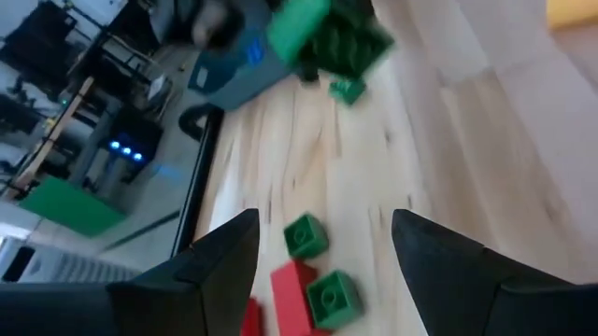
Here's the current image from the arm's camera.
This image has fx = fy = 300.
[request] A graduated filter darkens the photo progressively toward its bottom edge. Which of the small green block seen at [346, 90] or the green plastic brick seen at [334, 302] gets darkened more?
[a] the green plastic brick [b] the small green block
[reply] [a]
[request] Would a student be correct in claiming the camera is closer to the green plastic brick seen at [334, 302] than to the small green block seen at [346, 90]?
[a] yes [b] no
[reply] [a]
